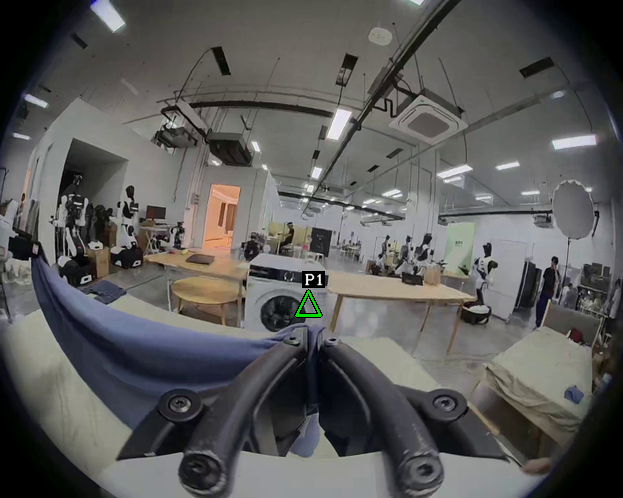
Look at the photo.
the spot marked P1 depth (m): 1.22
